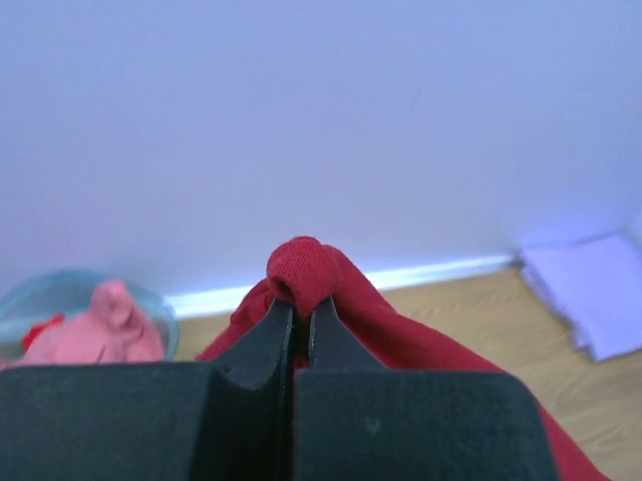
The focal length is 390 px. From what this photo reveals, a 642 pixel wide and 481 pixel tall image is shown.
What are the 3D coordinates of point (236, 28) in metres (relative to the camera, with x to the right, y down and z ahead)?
(-0.080, -0.200, 0.359)

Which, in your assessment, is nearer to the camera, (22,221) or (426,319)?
(22,221)

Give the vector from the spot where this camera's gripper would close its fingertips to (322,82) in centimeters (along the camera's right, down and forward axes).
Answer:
(0.5, -19.2, 26.7)

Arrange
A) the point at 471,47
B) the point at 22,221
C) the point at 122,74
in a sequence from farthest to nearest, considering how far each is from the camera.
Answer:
1. the point at 22,221
2. the point at 471,47
3. the point at 122,74

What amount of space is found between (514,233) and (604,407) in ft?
0.980

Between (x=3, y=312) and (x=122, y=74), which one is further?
(x=3, y=312)

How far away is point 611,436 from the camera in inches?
20.81

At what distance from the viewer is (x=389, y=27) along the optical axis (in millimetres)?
389

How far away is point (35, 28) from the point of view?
32.4 cm

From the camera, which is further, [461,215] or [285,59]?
[461,215]

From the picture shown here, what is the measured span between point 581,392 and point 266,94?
59.6cm

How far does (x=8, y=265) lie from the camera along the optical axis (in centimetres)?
49.9

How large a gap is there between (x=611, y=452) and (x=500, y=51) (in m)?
0.530

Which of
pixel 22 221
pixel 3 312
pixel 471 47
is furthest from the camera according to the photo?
pixel 3 312

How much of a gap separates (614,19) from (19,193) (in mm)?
694

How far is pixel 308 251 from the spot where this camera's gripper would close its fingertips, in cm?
2.6

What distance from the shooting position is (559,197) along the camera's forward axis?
2.160ft

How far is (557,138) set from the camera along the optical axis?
0.555 m

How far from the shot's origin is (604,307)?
25.66 inches

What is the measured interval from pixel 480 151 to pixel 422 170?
0.278 feet

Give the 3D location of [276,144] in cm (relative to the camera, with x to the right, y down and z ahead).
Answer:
(-5.5, -11.7, 45.8)

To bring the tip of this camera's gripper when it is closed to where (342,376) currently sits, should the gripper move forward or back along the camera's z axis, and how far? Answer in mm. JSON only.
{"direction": "back", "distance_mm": 116}

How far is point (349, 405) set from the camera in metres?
0.032

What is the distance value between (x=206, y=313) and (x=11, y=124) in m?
0.340

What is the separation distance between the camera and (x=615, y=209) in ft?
2.377

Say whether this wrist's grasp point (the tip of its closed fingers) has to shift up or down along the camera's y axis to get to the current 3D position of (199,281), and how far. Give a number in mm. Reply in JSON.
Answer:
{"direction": "down", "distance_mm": 36}

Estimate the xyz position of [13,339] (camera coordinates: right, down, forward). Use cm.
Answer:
(-43.1, 13.1, 54.0)
